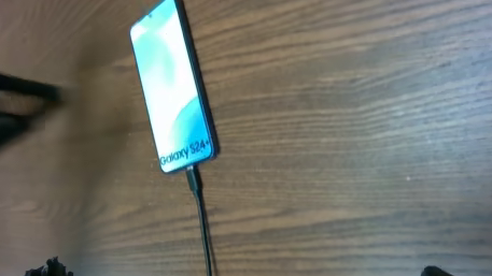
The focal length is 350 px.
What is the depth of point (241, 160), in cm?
29.7
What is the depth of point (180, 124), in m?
0.325
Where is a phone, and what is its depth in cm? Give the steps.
Location: (179, 113)
Edges: (154, 7), (190, 164)
Size in the image = sqrt((190 - 154)**2 + (164 - 7)**2) = 161 px
True size ~ 15.5 cm
Distance from the camera = focal length * true size / size in the image = 350 * 15.5 / 161 = 33.7 cm
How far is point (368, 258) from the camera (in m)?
0.239
